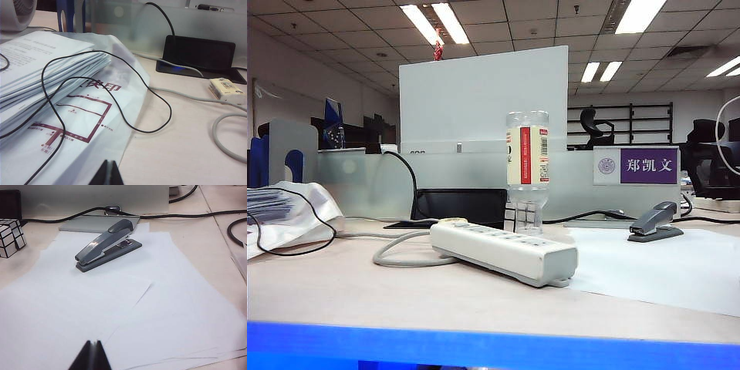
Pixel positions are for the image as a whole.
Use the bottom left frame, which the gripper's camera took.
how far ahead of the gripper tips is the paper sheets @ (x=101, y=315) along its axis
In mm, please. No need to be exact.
156
